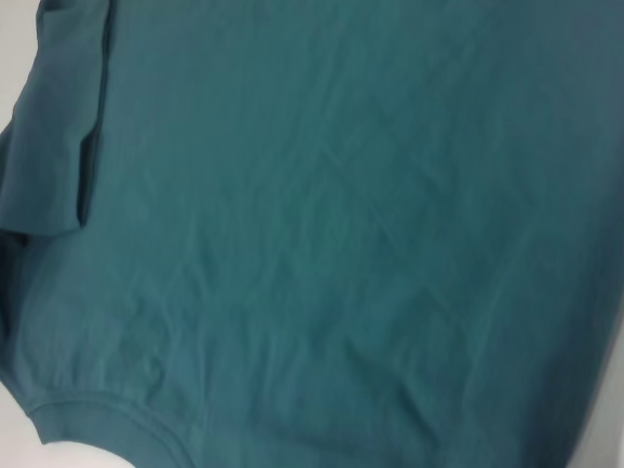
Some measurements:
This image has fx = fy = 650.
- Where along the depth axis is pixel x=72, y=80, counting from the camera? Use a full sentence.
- Measured from the camera, pixel x=72, y=80 is 19.4 in away.
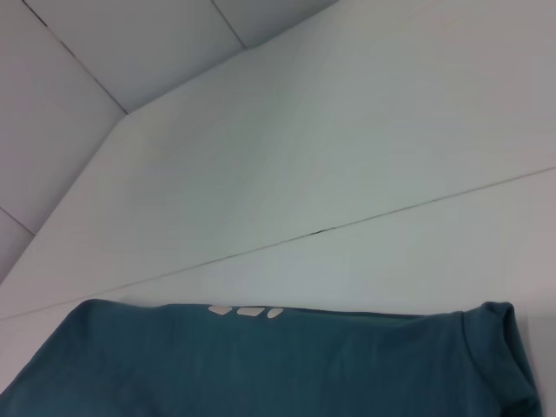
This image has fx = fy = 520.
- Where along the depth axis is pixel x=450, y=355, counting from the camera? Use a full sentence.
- Measured from the camera, pixel x=450, y=355 is 12.7 in away.
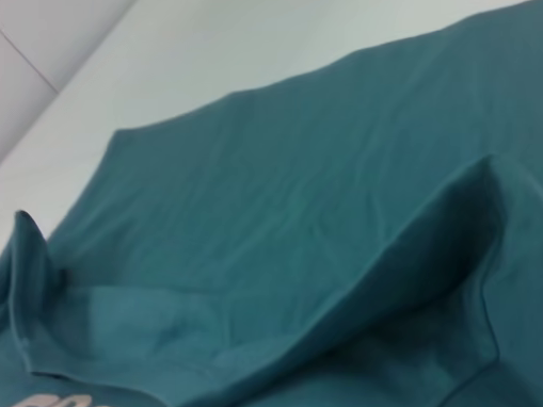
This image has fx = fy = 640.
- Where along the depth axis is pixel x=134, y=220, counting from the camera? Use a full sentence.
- Measured from the camera, pixel x=134, y=220 is 22.6 in away.
